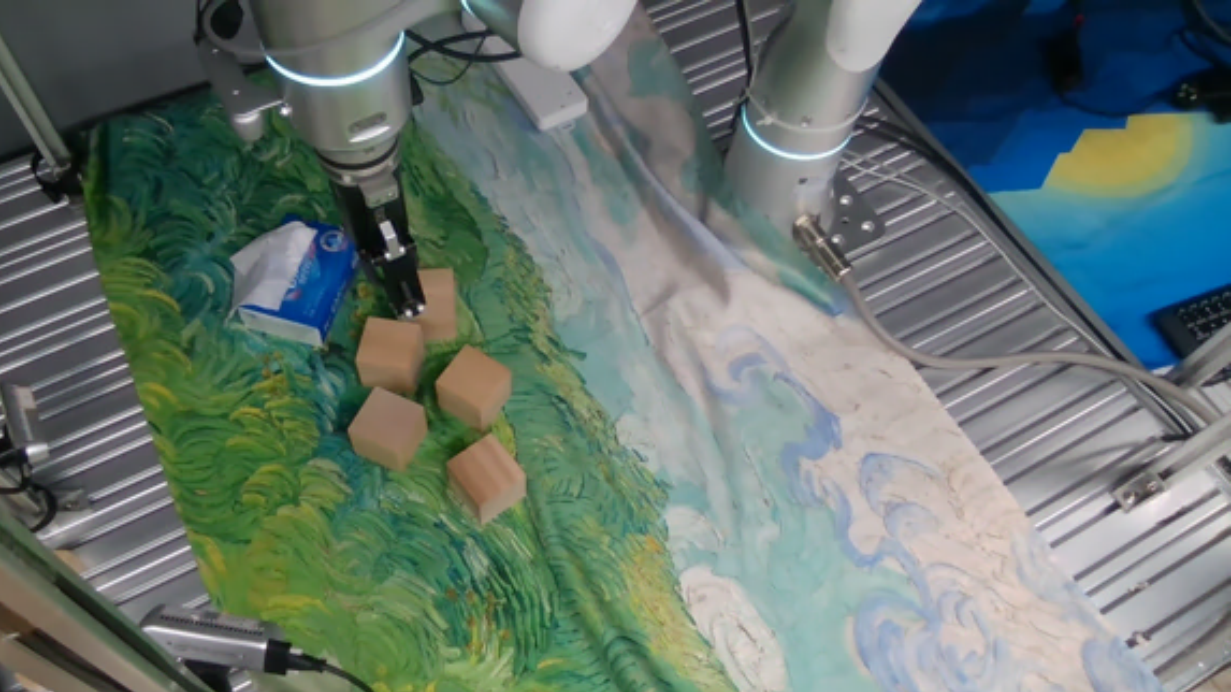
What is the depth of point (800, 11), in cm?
94.3
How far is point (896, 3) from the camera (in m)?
0.903
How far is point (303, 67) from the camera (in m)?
0.670
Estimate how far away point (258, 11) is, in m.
0.648
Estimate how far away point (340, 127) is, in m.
0.721
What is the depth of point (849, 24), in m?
0.901
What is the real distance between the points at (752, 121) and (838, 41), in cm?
16.3
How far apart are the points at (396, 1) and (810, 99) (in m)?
0.503
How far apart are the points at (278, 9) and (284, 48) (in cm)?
3.4
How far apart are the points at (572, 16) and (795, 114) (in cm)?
48.2
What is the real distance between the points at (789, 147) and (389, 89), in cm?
52.0
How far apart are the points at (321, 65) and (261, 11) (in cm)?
4.9
